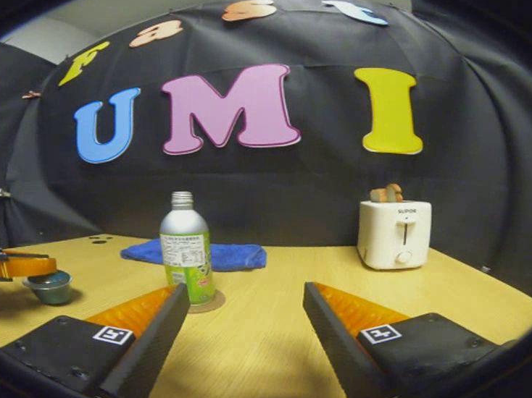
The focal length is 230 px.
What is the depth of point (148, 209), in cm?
64.7
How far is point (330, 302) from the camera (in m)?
0.12
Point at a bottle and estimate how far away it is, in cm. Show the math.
Position in the image: (185, 231)
Edge pixels: (161, 250), (210, 245)
Size in pixels = sqrt((210 - 161)^2 + (250 - 245)^2) = 49 px
Actual size ≈ 6.3 cm
Distance = focal length * actual size / size in pixels = 230 * 6.3 / 49 = 29.6 cm
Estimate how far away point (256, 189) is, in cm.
57.6
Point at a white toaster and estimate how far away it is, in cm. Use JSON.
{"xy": [394, 223], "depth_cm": 34.5}
